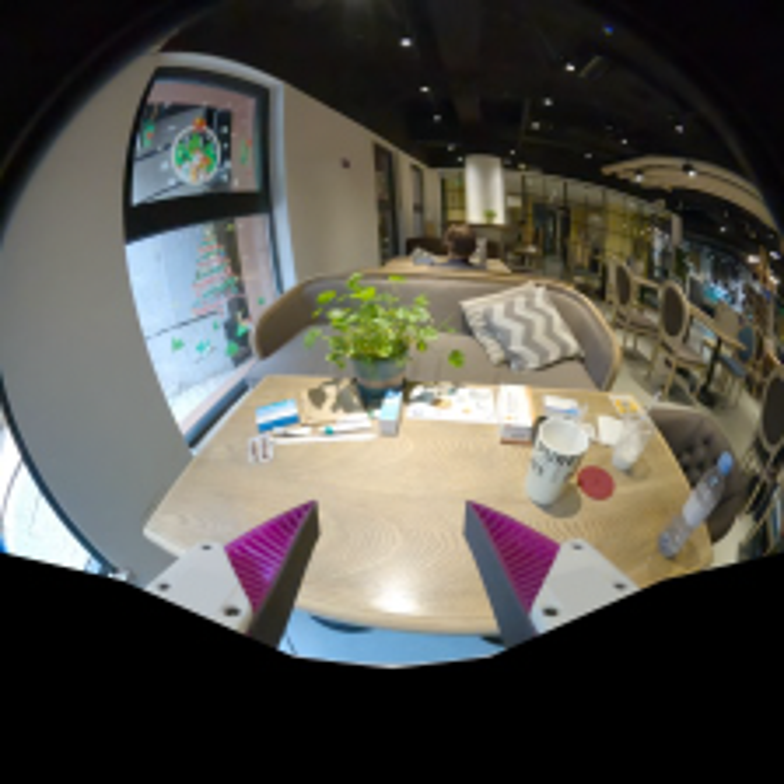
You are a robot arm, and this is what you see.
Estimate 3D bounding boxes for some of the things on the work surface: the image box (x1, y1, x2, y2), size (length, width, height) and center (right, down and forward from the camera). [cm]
- white paper cup: [525, 420, 588, 504]; [10.1, 8.8, 12.8]; [27.7, 12.5, 46.1] cm

